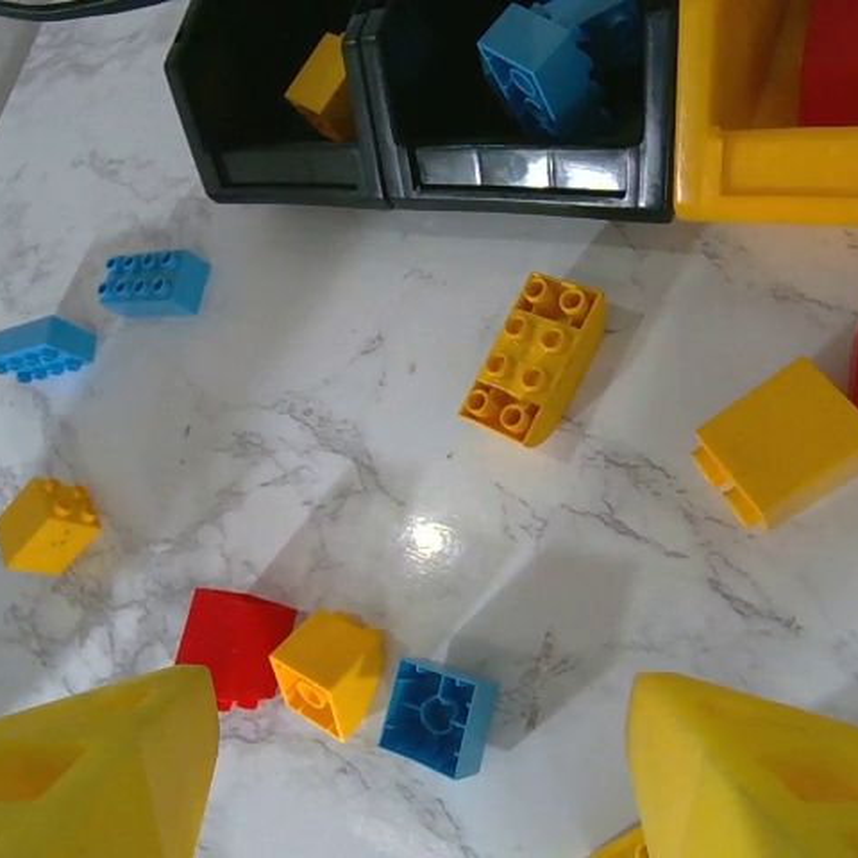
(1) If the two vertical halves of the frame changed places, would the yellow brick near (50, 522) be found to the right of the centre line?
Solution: yes
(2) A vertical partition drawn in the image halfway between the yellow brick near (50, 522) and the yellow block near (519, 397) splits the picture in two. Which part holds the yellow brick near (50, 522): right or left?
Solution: left
